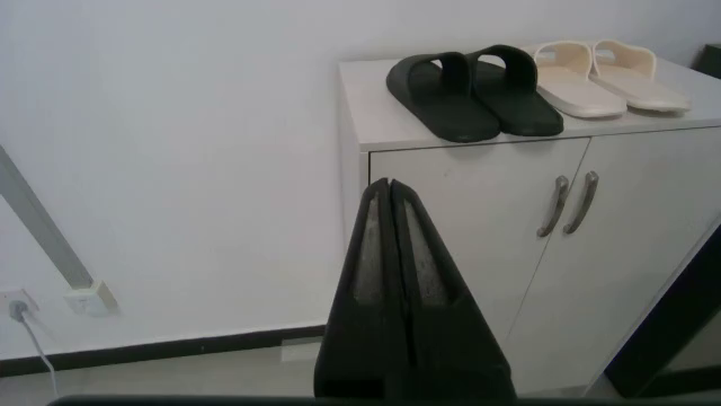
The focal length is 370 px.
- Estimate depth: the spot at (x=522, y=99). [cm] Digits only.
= 37.8
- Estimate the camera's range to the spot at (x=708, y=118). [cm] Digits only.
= 37.9
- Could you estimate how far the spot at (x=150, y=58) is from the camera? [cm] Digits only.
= 50.1
